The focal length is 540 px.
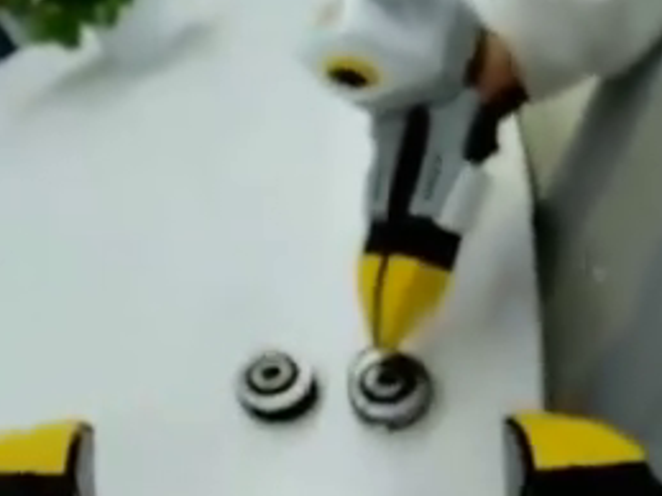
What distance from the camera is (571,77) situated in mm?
279

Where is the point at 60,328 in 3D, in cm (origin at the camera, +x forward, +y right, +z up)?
(36.9, -20.0, -6.6)

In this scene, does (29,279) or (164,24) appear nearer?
(29,279)

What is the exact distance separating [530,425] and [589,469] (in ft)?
0.06

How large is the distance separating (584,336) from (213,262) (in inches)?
10.49

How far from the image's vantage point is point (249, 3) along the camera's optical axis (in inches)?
41.35

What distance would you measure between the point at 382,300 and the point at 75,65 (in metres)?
0.94

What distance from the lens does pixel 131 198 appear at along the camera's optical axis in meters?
0.50

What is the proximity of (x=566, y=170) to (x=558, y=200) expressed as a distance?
22mm

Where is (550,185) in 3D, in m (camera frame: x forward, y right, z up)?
(0.379, 0.164, 0.042)

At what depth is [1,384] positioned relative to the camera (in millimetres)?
329

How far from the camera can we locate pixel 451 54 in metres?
0.24

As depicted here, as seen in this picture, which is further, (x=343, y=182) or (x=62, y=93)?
(x=62, y=93)

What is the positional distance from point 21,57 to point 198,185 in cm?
97.5

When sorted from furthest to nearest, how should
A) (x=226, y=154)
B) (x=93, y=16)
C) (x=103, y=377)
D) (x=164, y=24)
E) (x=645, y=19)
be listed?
(x=164, y=24) → (x=93, y=16) → (x=226, y=154) → (x=103, y=377) → (x=645, y=19)

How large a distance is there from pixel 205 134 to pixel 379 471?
1.429 feet

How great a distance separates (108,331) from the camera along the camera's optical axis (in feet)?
1.19

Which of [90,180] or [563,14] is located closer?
[563,14]

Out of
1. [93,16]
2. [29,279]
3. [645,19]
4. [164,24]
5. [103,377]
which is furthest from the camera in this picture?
[164,24]

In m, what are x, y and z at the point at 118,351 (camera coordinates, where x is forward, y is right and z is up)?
(0.345, -0.142, -0.074)

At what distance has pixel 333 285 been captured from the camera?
0.37m

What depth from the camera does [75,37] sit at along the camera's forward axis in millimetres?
781

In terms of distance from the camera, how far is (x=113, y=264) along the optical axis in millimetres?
421
